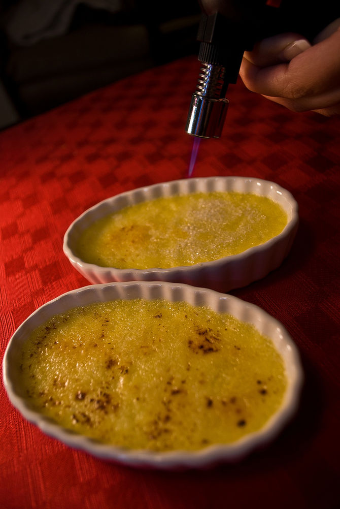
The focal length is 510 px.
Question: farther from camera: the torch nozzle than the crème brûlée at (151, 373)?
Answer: yes

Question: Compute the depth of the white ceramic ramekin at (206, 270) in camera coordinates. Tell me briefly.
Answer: About 25.2 centimetres.

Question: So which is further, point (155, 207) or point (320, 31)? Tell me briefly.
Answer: point (155, 207)

